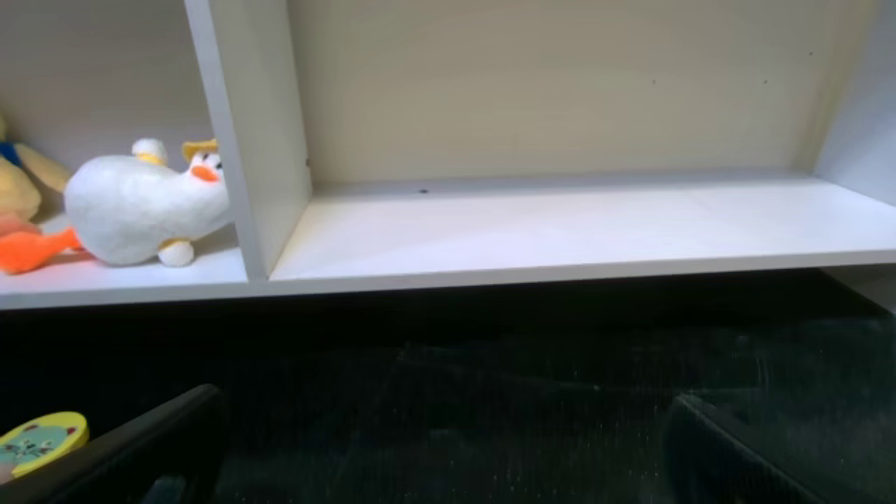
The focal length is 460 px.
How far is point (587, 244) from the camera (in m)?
0.347
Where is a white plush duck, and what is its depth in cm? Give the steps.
Pixel: (142, 207)
Endpoints: (110, 156), (115, 263)
Apparent size = sqrt((115 - 110)^2 + (263 - 156)^2) = 107 px
Real size: about 7.4 cm
Distance = focal length * real size / apparent size = 460 * 7.4 / 107 = 31.8 cm
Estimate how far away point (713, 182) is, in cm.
46.8
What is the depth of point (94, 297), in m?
0.300
